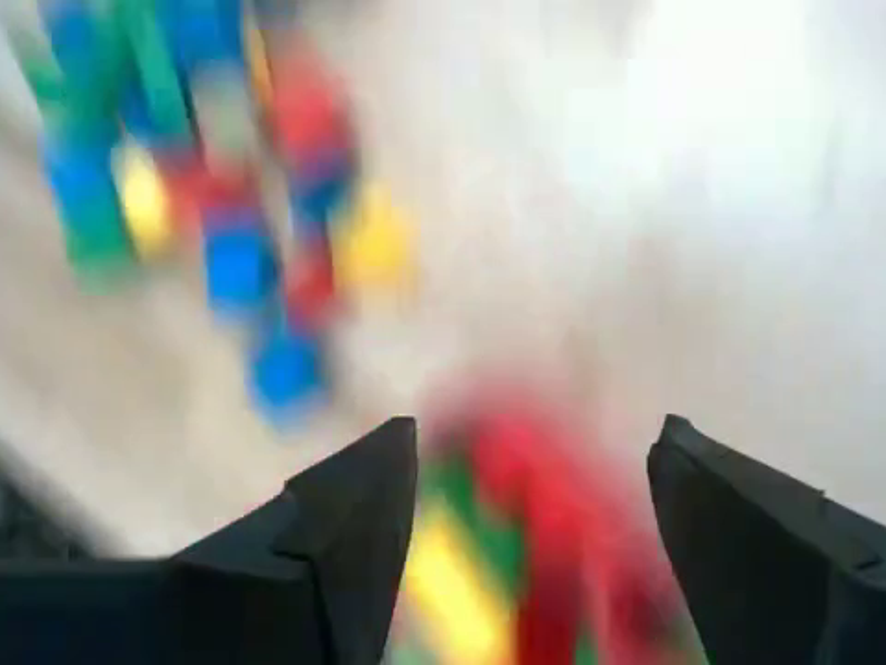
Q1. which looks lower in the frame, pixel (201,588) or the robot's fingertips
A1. In the frame, pixel (201,588) appears lower than the robot's fingertips.

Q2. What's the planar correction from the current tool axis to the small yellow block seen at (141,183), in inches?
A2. The alignment correction needed for the small yellow block seen at (141,183) in the gripper's frame is 7.1 in to the left and 0.9 in up.

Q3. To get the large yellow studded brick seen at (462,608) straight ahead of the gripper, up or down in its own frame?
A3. In the gripper's own frame, pointing straight at the large yellow studded brick seen at (462,608) requires the gripper to move down.

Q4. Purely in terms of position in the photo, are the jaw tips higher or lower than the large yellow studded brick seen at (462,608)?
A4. In the photo, the jaw tips appear higher than the large yellow studded brick seen at (462,608).

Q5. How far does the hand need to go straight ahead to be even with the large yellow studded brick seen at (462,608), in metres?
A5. The large yellow studded brick seen at (462,608): 0.097 m.

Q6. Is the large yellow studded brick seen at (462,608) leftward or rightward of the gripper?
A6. Left for the large yellow studded brick seen at (462,608).

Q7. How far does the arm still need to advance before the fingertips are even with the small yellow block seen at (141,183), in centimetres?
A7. 20.7 cm more.

